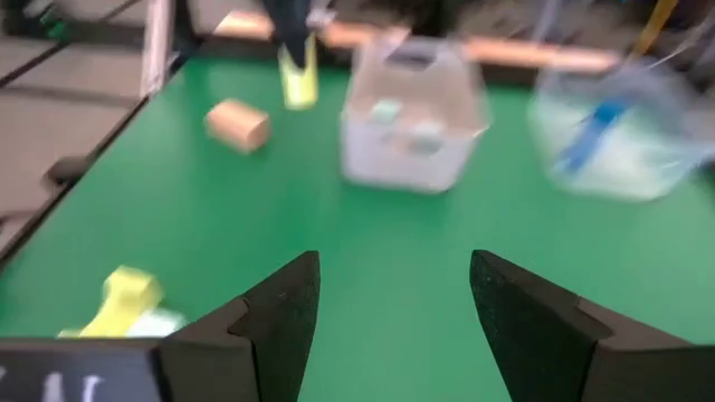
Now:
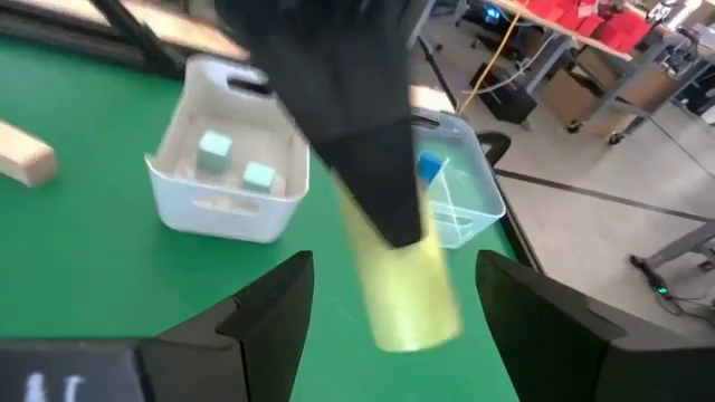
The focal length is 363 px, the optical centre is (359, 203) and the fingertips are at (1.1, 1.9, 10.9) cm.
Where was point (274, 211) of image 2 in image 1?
[453, 149]
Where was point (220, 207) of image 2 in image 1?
[402, 151]
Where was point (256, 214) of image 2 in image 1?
[435, 155]
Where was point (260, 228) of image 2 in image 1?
[437, 172]
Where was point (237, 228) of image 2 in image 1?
[415, 174]
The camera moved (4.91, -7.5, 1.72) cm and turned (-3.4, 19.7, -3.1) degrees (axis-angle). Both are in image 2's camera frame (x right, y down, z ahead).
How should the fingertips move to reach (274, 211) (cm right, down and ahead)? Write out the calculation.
Same point in image 1: (453, 149)
Lens distortion: small
Corrected for the turn = (453, 149) rotated by (3.4, -19.7, 3.1) degrees = (330, 130)
Shift in y = 130 - 211 = -81 px
Pixels from centre = 130 - 203 = -73 px
Depth = (focal length * move down - pixels from centre * move ahead) / shift = (363 * (-7.5) - (-73) * 1.72) / (-81) = (-2722.5 - (-125.56)) / (-81) = -2596.94 / (-81) = 32.1 cm
Right of the camera = (x - centre x) * depth / focal length = (274 - 359) * 32.1 / 363 = -7.5 cm
Down from the camera = (y - centre y) * depth / focal length = (211 - 203) * 32.1 / 363 = 0.7 cm
From the fingertips = (right, down, depth) - fingertips = (-7.5, 0.7, 32.1) - (1.1, 1.9, 10.9) = (-8.6, -1.2, 21.2) cm
Is that point where the fingertips would close? no
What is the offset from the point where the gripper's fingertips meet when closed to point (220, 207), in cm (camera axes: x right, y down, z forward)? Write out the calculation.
Same point in image 1: (402, 151)
Lens distortion: small
Corrected for the turn = (402, 151) rotated by (3.4, -19.7, 3.1) degrees = (279, 126)
Shift in y = 126 - 207 = -81 px
Pixels from centre = 126 - 203 = -77 px
Depth = (focal length * move down - pixels from centre * move ahead) / shift = (363 * (-7.5) - (-77) * 1.72) / (-81) = (-2722.5 - (-132.44)) / (-81) = -2590.06 / (-81) = 32.0 cm
Right of the camera = (x - centre x) * depth / focal length = (220 - 359) * 32.0 / 363 = -12.3 cm
Down from the camera = (y - centre y) * depth / focal length = (207 - 203) * 32.0 / 363 = 0.4 cm
From the fingertips = (right, down, depth) - fingertips = (-12.3, 0.4, 32.0) - (1.1, 1.9, 10.9) = (-13.4, -1.5, 21.1) cm
Is that point where the fingertips would close? no
